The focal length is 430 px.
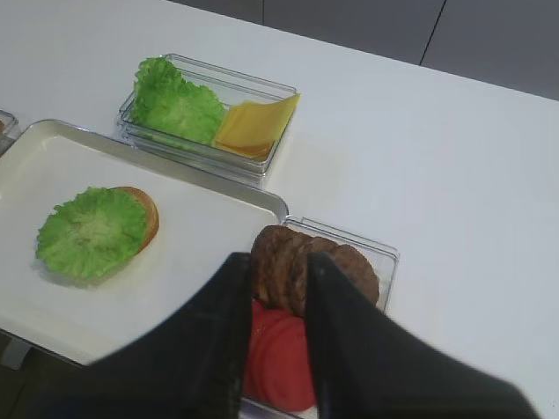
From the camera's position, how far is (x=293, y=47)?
2.312ft

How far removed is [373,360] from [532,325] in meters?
0.50

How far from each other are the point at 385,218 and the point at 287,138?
0.18 m

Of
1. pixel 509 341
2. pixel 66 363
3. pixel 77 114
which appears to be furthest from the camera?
pixel 77 114

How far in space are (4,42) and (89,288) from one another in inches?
18.20

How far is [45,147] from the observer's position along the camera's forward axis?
577mm

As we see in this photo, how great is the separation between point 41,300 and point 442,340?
1.416ft

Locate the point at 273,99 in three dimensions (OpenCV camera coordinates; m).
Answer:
(-0.008, -0.150, 0.582)

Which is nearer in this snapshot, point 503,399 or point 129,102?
point 503,399

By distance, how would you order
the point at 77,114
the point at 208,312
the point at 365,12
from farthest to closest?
the point at 365,12 → the point at 77,114 → the point at 208,312

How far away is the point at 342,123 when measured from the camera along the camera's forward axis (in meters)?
0.62

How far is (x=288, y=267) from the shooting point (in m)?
0.43

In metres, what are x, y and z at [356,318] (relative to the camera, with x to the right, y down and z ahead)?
(0.014, 0.021, 0.082)

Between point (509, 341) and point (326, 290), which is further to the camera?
point (509, 341)

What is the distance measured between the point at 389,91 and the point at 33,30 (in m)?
0.58

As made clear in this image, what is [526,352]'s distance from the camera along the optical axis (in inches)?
18.24

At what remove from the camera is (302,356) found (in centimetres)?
41.6

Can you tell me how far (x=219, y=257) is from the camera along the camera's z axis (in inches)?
19.89

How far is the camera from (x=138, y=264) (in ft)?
1.63

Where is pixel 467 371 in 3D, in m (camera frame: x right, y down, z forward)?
(0.027, 0.023, 0.062)

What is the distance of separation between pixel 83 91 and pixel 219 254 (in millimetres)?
337

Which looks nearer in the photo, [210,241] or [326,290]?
[326,290]

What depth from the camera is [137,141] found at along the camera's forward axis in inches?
21.20
